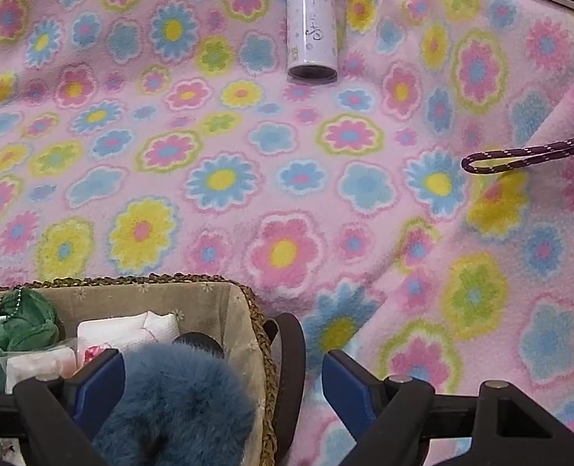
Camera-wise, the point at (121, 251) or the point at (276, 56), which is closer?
point at (121, 251)

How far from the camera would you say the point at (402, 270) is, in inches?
12.5

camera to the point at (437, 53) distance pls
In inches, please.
15.2

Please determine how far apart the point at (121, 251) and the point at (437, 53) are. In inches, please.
13.4

